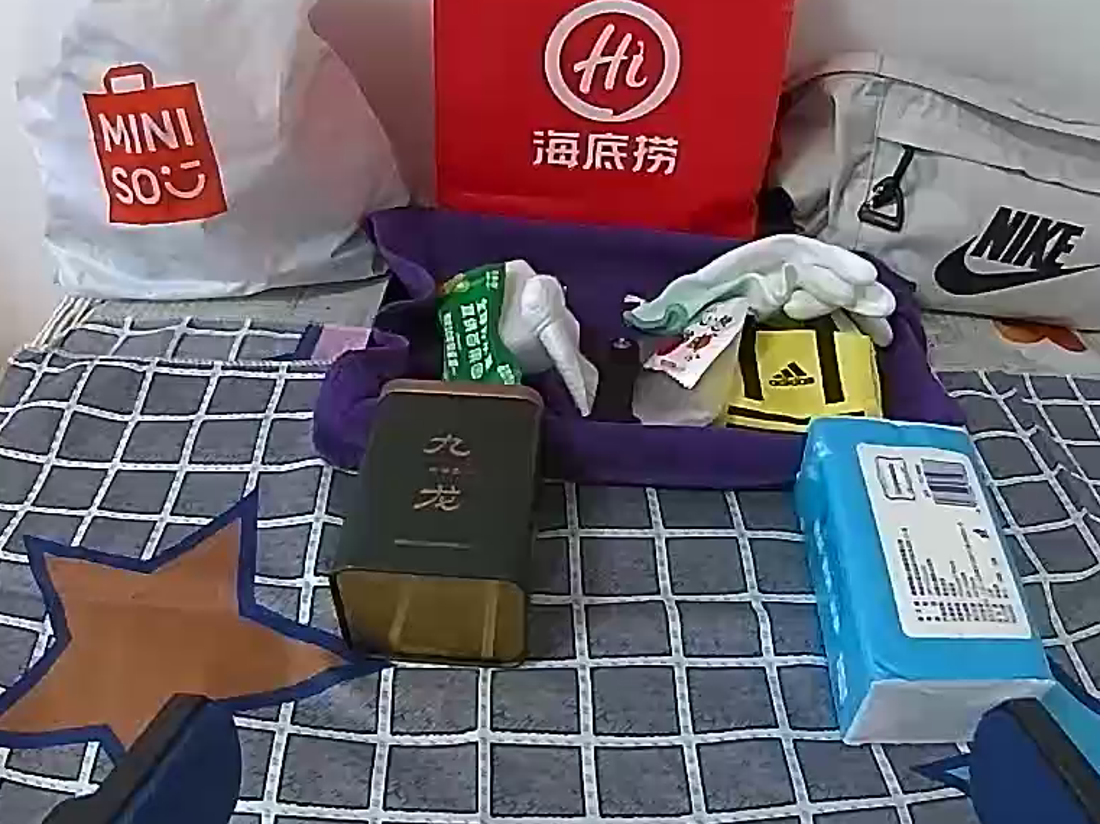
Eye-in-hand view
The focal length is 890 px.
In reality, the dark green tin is 80 millimetres wide.
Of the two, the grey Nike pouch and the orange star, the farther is the grey Nike pouch.
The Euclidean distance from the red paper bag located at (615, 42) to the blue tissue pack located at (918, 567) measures 364 millimetres.
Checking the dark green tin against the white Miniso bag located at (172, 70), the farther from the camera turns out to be the white Miniso bag.
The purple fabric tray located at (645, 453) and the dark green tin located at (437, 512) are 133 millimetres apart.
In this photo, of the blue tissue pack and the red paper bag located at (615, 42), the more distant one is the red paper bag.
